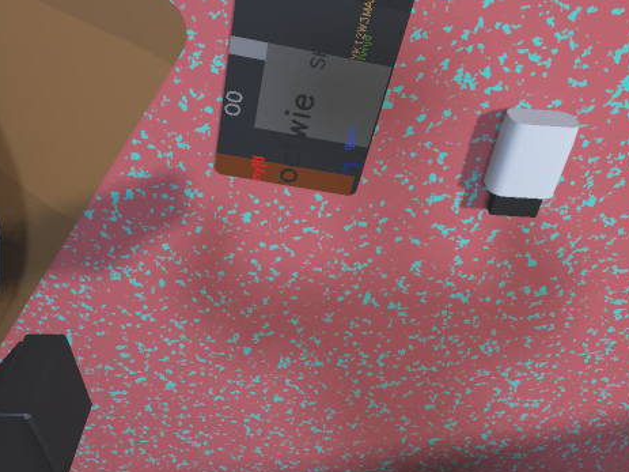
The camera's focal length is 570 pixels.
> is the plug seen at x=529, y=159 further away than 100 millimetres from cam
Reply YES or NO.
YES
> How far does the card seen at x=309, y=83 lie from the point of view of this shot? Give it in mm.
The card seen at x=309, y=83 sits about 191 millimetres away.
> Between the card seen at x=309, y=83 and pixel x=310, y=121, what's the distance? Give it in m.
About 0.014 metres apart.
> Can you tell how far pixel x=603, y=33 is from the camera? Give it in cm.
The camera is 18.4 centimetres from pixel x=603, y=33.
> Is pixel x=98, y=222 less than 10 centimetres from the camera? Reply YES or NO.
NO
